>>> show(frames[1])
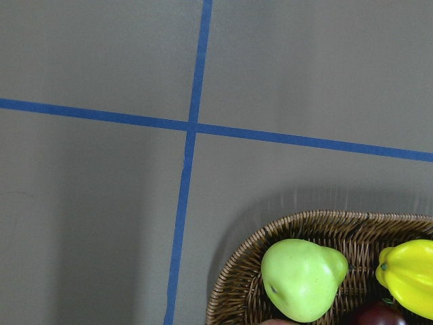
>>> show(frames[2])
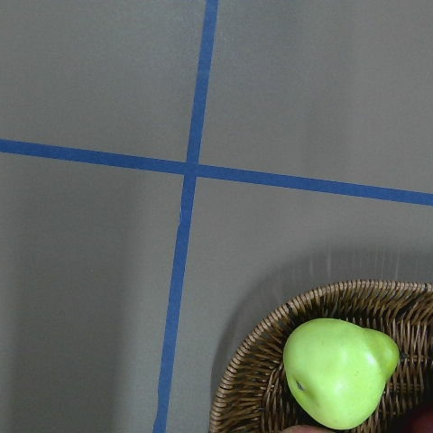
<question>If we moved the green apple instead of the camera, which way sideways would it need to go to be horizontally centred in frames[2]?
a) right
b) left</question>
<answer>b)</answer>
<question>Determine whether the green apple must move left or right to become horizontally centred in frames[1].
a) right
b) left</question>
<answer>b)</answer>
